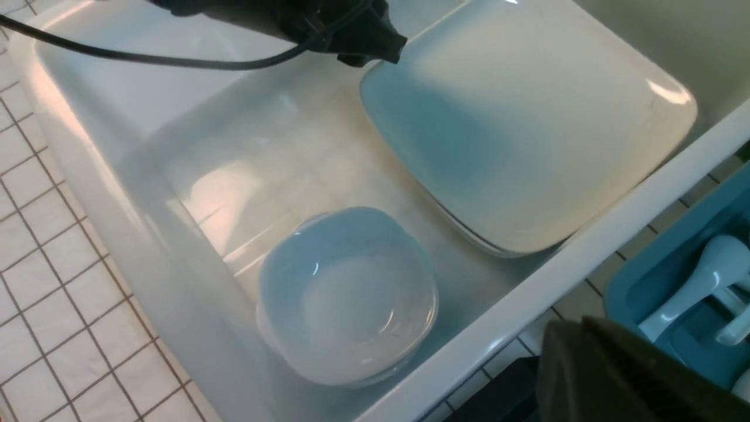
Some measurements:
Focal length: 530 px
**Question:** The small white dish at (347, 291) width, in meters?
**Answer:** My estimate is 0.129 m.

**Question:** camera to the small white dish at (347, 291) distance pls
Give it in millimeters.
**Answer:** Roughly 414 mm.

